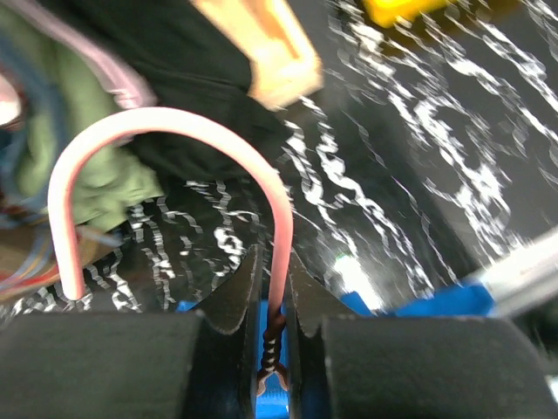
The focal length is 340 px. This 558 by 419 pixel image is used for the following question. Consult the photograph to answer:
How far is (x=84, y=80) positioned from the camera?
0.276m

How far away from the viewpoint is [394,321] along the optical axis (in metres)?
0.036

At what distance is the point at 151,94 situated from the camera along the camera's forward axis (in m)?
0.285

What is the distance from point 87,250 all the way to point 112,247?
36 millimetres

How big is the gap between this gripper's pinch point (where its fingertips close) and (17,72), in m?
0.223

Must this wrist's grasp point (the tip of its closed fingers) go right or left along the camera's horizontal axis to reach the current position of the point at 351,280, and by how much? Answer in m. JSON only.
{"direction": "right", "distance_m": 0.090}

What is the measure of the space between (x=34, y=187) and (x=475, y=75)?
1.730 ft

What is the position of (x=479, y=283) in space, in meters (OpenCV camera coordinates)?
(0.235, 0.083, 0.396)

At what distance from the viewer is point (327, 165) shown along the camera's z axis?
1.481 feet

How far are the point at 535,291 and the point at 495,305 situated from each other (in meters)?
0.048

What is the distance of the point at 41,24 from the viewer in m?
0.219

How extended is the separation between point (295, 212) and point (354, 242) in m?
0.085

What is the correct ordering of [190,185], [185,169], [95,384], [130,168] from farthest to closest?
[190,185], [185,169], [130,168], [95,384]

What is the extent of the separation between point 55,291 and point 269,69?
439 mm

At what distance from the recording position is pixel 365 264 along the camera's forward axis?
0.420 meters

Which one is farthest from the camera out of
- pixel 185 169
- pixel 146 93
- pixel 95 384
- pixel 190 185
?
pixel 190 185

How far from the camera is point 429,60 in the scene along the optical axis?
0.458 metres

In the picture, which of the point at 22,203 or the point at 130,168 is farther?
the point at 130,168

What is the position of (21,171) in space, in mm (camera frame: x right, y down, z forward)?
(-238, -38, 308)

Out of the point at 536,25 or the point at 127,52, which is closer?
the point at 127,52

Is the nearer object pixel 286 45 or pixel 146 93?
pixel 146 93

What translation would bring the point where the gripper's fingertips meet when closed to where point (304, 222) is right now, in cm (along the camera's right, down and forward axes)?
(3.4, -0.7, 29.2)

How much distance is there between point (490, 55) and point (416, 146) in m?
0.161

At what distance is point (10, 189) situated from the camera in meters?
0.302

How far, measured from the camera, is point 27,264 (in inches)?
13.70

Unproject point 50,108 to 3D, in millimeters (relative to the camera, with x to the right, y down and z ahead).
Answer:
(-175, -79, 255)

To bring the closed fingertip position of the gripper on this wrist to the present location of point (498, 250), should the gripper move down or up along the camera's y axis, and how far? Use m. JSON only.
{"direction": "down", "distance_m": 0.026}
